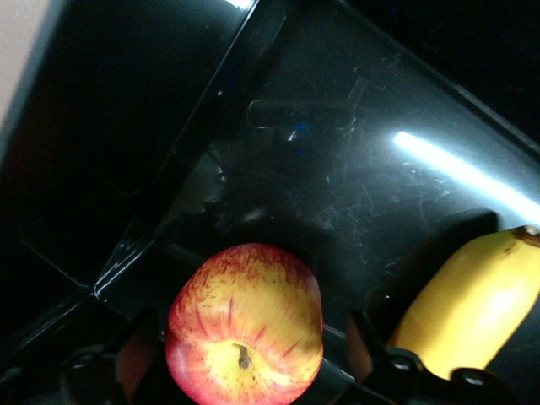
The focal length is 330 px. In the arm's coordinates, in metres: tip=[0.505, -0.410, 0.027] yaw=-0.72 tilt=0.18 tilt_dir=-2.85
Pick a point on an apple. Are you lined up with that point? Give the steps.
Apple: at (245, 325)
Spot straight below the gripper: (252, 329)
Error right in the picture ≈ 0.004 m
Error up in the picture ≈ 0.027 m
Picture right, in the arm's axes = (cos(yaw), sin(yaw)) = (cos(-0.72), sin(-0.72)) = (0.752, -0.659)
Picture up, in the arm's axes = (-sin(yaw), cos(yaw)) = (0.659, 0.752)
Move = error right × picture right + error up × picture up = 0.004 × (0.752, -0.659) + 0.027 × (0.659, 0.752) = (0.021, 0.018) m
Target = tip + move = (0.505, -0.410) + (0.021, 0.018) = (0.526, -0.392) m
Distance to move = √(0.021² + 0.018²) = 0.028 m
Lined up (within 0.02 m)? 0.028 ≥ 0.02, so no
